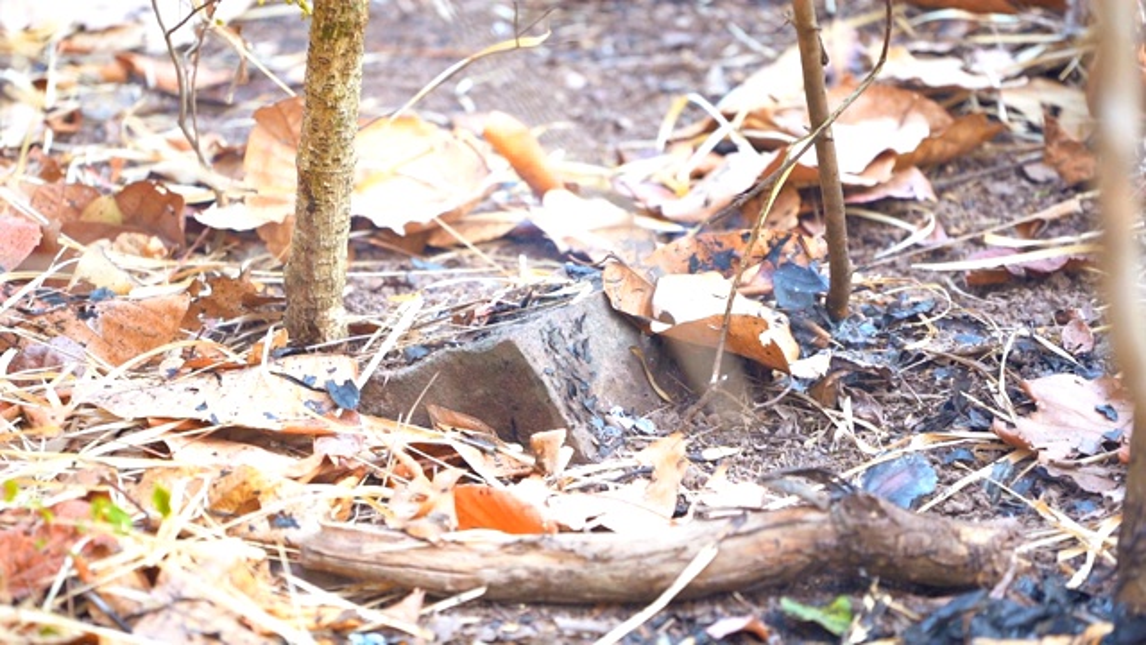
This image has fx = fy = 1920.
Ranking the rotting log @ (675, 549) and the curled dry leaf @ (382, 176) by depth, the farther comes out as the curled dry leaf.
Along its longest axis, the rotting log @ (675, 549) measures 14.5 inches.
The maximum extent of the brown dry leaf @ (235, 396) is roughly 6.7 inches.
